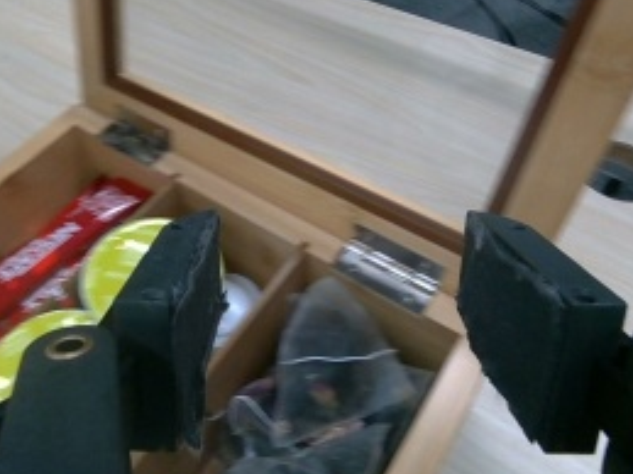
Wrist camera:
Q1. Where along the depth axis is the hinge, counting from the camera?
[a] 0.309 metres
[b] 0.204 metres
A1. b

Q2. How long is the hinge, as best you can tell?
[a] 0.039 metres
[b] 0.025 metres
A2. a

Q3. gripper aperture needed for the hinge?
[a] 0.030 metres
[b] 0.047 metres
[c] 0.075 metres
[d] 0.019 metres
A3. d

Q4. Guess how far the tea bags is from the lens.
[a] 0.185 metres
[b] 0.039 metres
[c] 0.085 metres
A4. a

